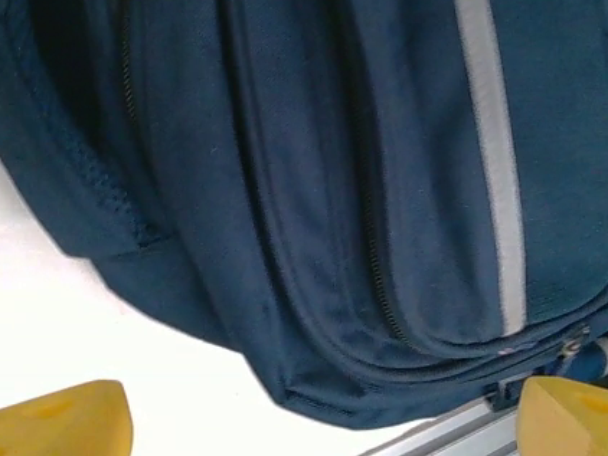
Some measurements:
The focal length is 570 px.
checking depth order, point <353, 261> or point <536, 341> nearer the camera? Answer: point <353, 261>
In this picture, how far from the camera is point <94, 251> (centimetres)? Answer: 18.9
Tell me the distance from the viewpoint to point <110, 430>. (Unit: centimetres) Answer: 8.9
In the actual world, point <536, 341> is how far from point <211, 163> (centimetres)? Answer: 17.7
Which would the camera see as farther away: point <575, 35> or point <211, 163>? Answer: point <575, 35>
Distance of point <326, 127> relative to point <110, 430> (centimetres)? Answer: 12.7
